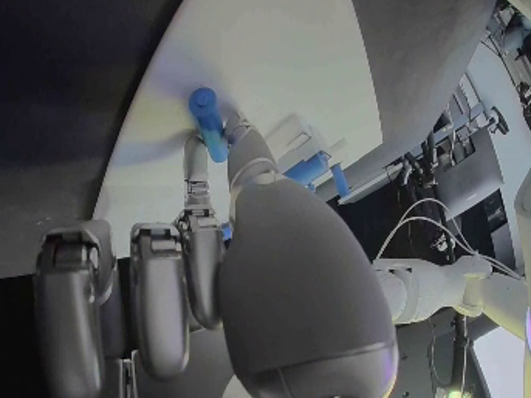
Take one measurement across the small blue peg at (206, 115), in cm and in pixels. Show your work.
Actual size ≈ 4.3 cm
Endpoints: (199, 89), (218, 161)
Size in pixels = √((218 − 199)² + (161 − 89)²) = 74 px
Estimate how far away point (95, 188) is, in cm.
13.8
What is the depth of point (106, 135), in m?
0.103
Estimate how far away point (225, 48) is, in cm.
8.5
